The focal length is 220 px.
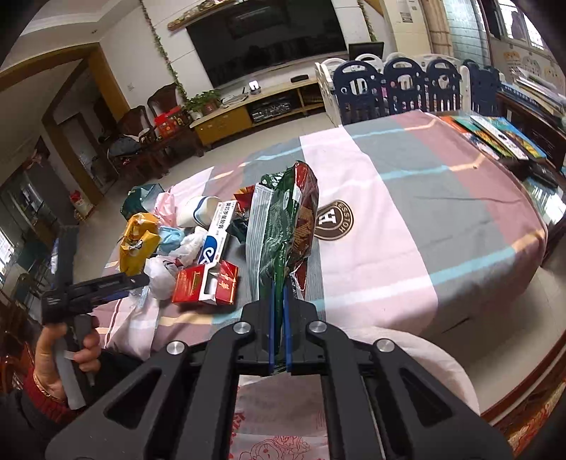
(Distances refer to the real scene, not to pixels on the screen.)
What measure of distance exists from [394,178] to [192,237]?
369mm

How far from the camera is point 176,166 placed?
2.437 m

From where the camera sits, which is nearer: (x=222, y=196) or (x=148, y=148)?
(x=222, y=196)

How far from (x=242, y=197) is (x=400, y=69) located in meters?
1.532

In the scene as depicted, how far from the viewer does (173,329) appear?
0.875 ft

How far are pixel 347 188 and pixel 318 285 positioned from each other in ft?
0.619

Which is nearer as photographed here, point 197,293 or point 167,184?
point 197,293

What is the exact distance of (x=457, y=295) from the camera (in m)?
0.182

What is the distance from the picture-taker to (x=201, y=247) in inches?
14.55

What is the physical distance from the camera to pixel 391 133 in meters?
0.462

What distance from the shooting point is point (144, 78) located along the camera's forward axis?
6.318 feet

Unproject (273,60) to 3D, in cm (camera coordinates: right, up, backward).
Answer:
(-8.1, 196.2, -196.5)

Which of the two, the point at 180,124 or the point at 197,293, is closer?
the point at 197,293

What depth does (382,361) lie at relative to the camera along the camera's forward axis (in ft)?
0.192

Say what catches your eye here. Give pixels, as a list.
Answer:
- pink printed bag (276,425)

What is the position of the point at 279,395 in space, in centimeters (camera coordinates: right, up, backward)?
(-0.1, -16.9, -17.6)

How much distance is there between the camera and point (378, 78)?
1119 mm

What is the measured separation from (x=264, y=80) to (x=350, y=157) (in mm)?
2385
